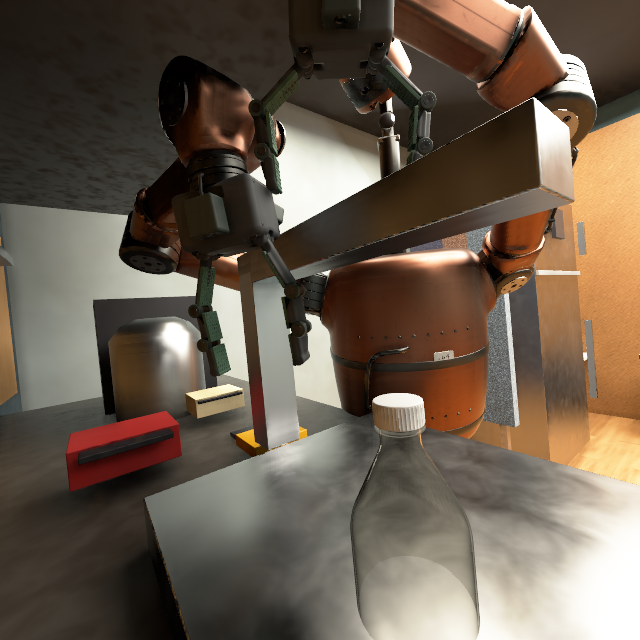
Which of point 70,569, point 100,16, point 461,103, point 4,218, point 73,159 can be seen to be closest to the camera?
point 70,569

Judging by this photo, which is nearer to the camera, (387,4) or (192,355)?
(387,4)

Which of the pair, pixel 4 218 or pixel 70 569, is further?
pixel 4 218

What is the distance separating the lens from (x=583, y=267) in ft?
9.622

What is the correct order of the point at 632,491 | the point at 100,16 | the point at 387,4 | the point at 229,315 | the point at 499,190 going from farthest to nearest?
the point at 229,315
the point at 100,16
the point at 632,491
the point at 387,4
the point at 499,190

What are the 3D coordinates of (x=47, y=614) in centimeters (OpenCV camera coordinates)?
(-26.2, 28.3, 29.7)

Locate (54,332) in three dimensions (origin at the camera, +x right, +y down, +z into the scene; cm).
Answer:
(-143.0, 6.7, 166.6)

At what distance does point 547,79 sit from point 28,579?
0.842m

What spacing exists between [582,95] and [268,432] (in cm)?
61.1

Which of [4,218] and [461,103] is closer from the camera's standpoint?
[4,218]

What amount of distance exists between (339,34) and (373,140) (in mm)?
3415

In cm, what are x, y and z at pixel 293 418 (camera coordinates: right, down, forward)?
(-4.3, 16.2, 50.8)

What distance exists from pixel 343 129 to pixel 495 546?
133.95 inches

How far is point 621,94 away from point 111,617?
185.80 inches

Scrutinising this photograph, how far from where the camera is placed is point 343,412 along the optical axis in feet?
2.676

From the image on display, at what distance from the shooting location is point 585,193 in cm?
287.6

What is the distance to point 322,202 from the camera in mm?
2795

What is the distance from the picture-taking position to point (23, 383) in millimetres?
1586

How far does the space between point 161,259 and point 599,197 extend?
146.90 inches

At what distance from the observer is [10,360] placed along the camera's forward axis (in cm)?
108.9

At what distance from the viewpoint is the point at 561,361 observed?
83.95 inches

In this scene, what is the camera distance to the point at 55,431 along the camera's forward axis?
0.886m

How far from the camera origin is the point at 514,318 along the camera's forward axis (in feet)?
6.675
